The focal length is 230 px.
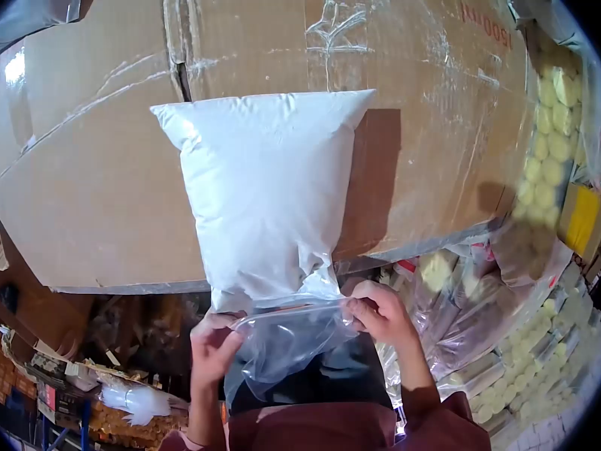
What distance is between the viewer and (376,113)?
7.56 inches

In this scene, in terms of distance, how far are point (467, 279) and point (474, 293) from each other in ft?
0.183

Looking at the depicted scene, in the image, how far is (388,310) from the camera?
0.260 metres

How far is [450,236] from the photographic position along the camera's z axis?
1.103 ft

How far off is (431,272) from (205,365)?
0.870 meters

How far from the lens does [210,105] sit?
12.9 cm

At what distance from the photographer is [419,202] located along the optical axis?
0.270 meters

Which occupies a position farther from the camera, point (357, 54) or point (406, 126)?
point (406, 126)

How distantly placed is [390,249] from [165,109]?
0.309 m

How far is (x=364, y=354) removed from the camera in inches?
17.55

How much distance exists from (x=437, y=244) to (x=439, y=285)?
23.88 inches

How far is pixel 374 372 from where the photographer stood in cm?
40.3

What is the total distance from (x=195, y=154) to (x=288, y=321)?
253mm

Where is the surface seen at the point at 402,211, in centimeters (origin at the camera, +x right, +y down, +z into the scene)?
(12.8, -1.7, 27.2)

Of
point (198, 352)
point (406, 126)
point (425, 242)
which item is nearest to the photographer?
point (406, 126)

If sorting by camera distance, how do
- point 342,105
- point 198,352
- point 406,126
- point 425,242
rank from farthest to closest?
1. point 425,242
2. point 198,352
3. point 406,126
4. point 342,105

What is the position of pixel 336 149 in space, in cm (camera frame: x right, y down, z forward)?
(2.5, -5.1, 15.0)

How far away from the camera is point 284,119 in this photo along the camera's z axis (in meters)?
0.134

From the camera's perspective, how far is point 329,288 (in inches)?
9.36

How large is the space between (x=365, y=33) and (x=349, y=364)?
1.720ft

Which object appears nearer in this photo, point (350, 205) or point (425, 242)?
point (350, 205)

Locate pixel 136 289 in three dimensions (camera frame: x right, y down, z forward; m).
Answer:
(-0.246, 0.099, 0.277)
